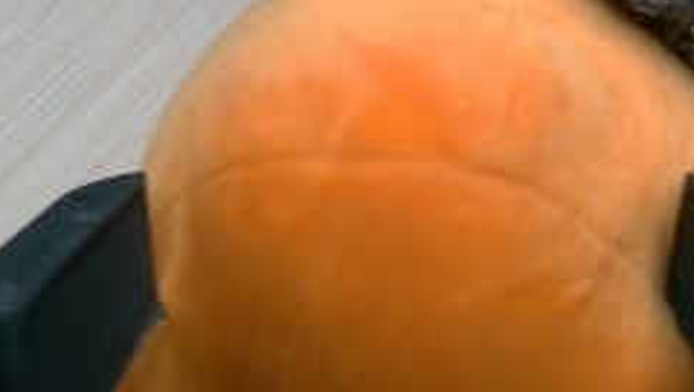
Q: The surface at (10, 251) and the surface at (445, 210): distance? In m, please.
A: 0.053
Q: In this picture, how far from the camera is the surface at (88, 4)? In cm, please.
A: 28.4
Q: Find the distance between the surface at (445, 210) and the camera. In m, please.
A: 0.086
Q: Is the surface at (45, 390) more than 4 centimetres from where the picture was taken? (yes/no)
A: Yes.
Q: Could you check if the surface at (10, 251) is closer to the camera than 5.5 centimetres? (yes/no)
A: No.
